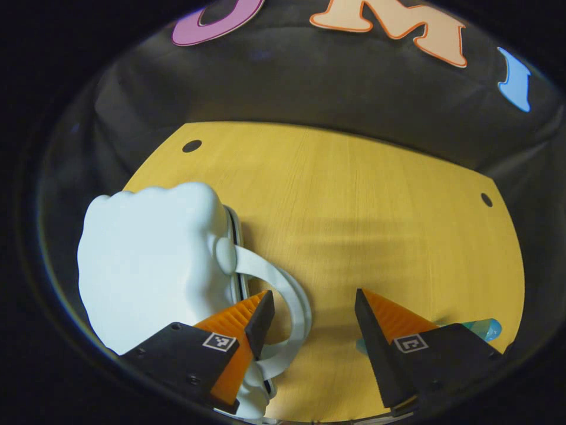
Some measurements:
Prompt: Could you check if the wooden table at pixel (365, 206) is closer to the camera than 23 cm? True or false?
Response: False.

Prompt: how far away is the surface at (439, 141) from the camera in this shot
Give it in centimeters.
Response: About 34 cm from the camera.

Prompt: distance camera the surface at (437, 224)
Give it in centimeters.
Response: I'd say 28 cm.

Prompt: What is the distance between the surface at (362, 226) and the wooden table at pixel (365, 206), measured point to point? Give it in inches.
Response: About 2 in.

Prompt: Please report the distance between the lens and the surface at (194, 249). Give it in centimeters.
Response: Estimated at 15 cm.

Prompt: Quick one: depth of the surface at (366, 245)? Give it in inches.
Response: Somewhere near 11 in.

